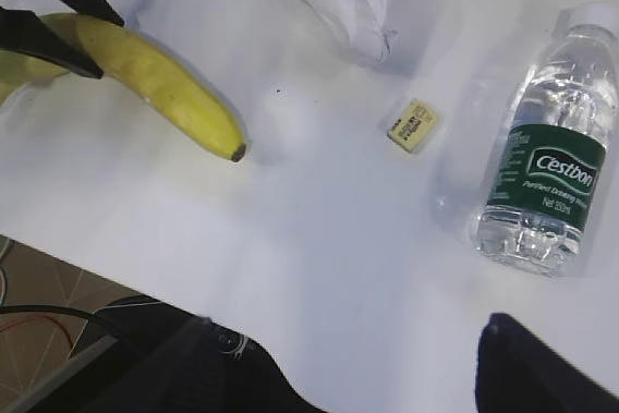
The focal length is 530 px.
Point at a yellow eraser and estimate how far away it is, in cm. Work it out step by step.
Pixel: (417, 119)
Edge pixels: (398, 144), (429, 106)
Size in pixels = √((429 - 398)² + (144 - 106)²) = 49 px
Actual size ≈ 3.4 cm
Depth = focal length × actual size / size in pixels = 530 × 3.4 / 49 = 36.8 cm
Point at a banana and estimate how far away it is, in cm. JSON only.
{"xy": [129, 59], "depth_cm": 36.2}
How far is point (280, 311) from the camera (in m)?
0.368
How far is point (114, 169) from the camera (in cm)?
39.3
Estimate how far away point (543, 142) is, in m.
0.317
